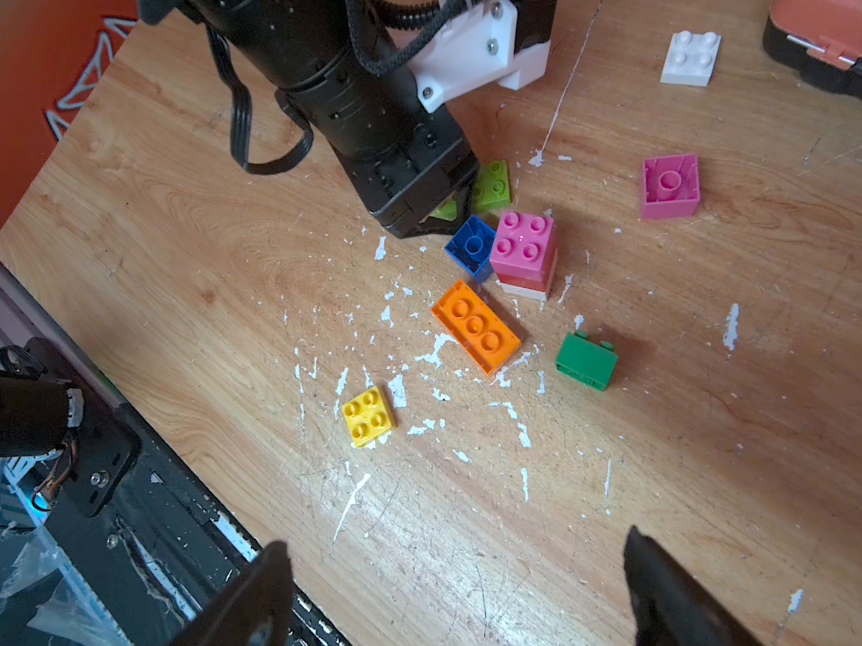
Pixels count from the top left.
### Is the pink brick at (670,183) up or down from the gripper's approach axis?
up

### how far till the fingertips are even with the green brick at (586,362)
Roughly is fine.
6 inches

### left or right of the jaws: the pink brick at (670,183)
right

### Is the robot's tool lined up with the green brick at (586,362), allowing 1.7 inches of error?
no

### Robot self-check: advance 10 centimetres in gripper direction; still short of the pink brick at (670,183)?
yes

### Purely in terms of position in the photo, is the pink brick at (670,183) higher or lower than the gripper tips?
higher

